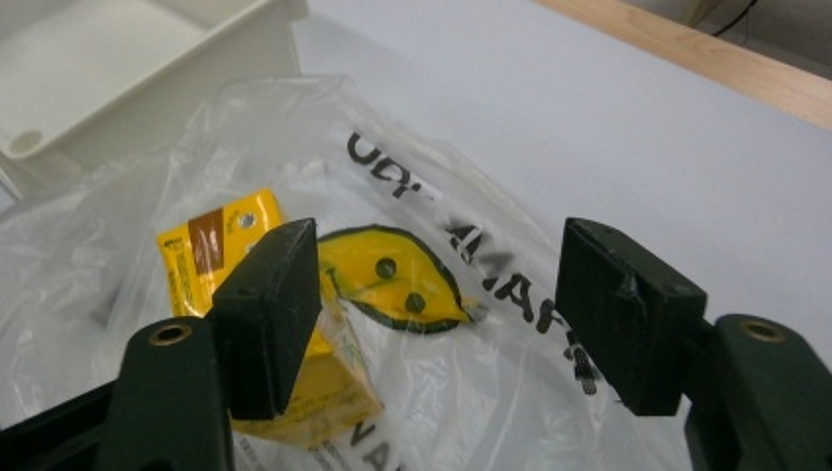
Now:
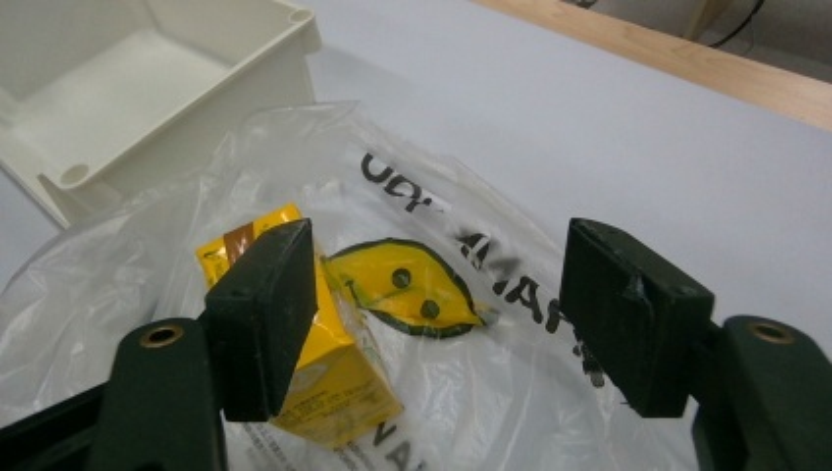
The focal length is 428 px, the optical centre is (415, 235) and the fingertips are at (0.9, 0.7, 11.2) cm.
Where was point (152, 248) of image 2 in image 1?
[114, 227]
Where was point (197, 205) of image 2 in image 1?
[166, 181]
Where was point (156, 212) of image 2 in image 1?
[119, 188]
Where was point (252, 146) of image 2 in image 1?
[229, 119]
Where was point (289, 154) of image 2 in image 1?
[269, 129]
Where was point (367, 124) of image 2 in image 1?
[355, 102]
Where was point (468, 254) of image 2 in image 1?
[457, 246]
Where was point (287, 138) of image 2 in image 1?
[268, 112]
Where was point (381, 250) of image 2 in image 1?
[365, 237]
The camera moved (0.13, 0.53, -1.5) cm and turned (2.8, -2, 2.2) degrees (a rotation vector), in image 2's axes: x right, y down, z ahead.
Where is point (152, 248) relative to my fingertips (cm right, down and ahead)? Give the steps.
Match in image 1: (114, 227)
Lens distortion: small
Without the rotation = (114, 227) rotated by (-2.8, 2, -2.2) degrees = (136, 259)
Parallax in x = 136 - 152 = -16 px
Pixels from centre = 136 - 415 = -279 px
Depth = (focal length × move right - pixels from centre × move ahead) / parallax = (428 × 0.13 - (-279) × (-1.5)) / (-16) = (55.64 - 418.5) / (-16) = -362.86 / (-16) = 22.7 cm
Right of the camera = (x - centre x) × depth / focal length = (152 - 415) × 22.7 / 428 = -13.9 cm
Down from the camera = (y - centre y) × depth / focal length = (248 - 235) × 22.7 / 428 = 0.7 cm
Offset = (right, down, depth) - fingertips = (-13.9, 0.7, 22.7) - (0.9, 0.7, 11.2) = (-14.8, 0.0, 11.5) cm
Between the fingers? no
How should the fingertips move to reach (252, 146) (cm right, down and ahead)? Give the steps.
Match in image 1: (229, 119)
Lens distortion: small
Without the rotation = (229, 119) rotated by (-2.8, 2, -2.2) degrees = (245, 149)
Parallax in x = 245 - 252 = -7 px, too small to triangulate
Estimated depth ≈ 26.1 cm
Right of the camera = (x - centre x) × depth / focal length = (252 - 415) × 26.1 / 428 = -9.9 cm
Down from the camera = (y - centre y) × depth / focal length = (146 - 235) × 26.1 / 428 = -5.4 cm
Offset = (right, down, depth) - fingertips = (-9.9, -5.4, 26.1) - (0.9, 0.7, 11.2) = (-10.8, -6.1, 14.9) cm
Between the fingers? no
